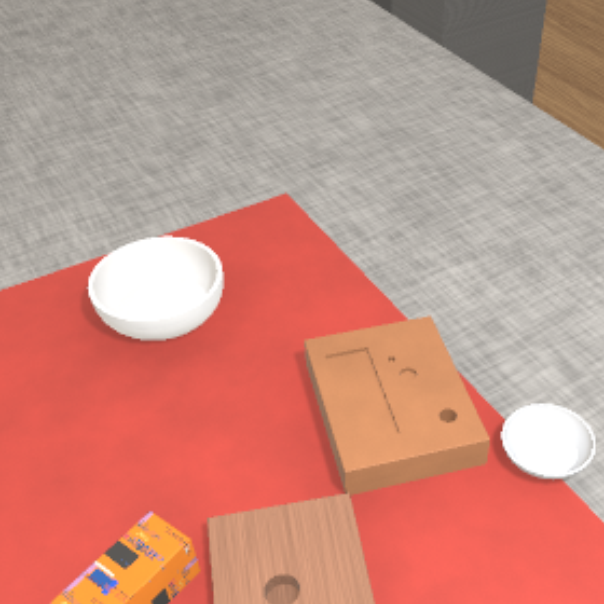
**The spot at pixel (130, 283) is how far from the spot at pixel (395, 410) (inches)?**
9.8 inches

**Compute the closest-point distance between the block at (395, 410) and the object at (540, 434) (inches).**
0.4 inches

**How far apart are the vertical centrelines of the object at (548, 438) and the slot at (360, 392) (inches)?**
4.7 inches

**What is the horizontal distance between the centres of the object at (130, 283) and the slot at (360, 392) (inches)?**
7.3 inches

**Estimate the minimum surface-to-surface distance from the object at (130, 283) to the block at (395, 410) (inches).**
3.1 inches

